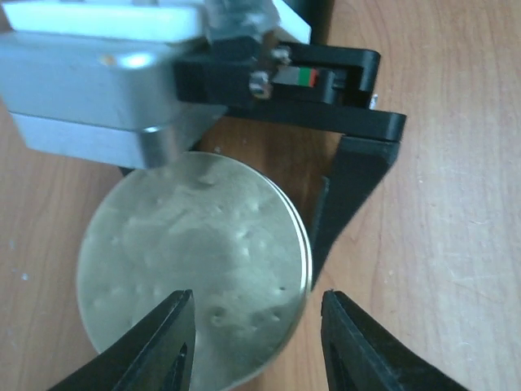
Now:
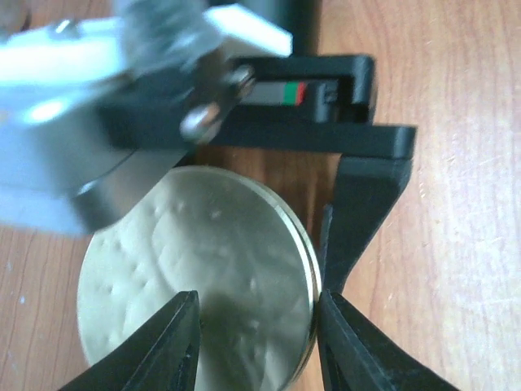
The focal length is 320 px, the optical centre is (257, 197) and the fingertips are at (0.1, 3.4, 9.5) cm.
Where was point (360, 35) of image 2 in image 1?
[364, 37]
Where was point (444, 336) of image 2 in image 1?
[439, 309]
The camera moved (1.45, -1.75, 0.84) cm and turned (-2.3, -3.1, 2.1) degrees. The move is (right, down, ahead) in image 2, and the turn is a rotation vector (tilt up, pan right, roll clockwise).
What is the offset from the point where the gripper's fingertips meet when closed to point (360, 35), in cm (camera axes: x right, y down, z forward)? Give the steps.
Same point in image 1: (364, 37)
Lens distortion: small
With the camera's turn undone = (364, 37) rotated by (2.3, 3.1, -2.1) degrees = (380, 13)
Parallax in y = 13 − 35 = -22 px
Pixels from centre = 13 − 197 = -184 px
Depth = (focal length × move down − pixels from centre × move ahead) ÷ parallax = (320 × (-1.75) − (-184) × 0.84) ÷ (-22) = (-560 − (-154.56)) ÷ (-22) = -405.44 ÷ (-22) = 18.4 cm
Right of the camera = (x − centre x) × depth ÷ focal length = (360 − 257) × 18.4 ÷ 320 = 5.9 cm
Down from the camera = (y − centre y) × depth ÷ focal length = (35 − 197) × 18.4 ÷ 320 = -9.3 cm
Offset = (right, down, depth) − fingertips = (5.9, -9.3, 18.4) − (0.1, 3.4, 9.5) = (5.8, -12.7, 8.9) cm
Between the fingers? no
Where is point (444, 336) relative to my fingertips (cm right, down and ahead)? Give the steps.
Same point in image 1: (439, 309)
Lens distortion: small
With the camera's turn undone = (439, 309) rotated by (2.3, 3.1, -2.1) degrees = (464, 291)
Parallax in y = 291 − 336 = -45 px
Pixels from centre = 291 − 197 = 94 px
Depth = (focal length × move down − pixels from centre × move ahead) ÷ parallax = (320 × (-1.75) − 94 × 0.84) ÷ (-45) = (-560 − 78.96) ÷ (-45) = -638.96 ÷ (-45) = 14.2 cm
Right of the camera ≈ 8.4 cm
Down from the camera ≈ 6.3 cm
Offset = (right, down, depth) − fingertips = (8.4, 6.3, 14.2) − (0.1, 3.4, 9.5) = (8.3, 2.9, 4.7) cm
Between the fingers? no
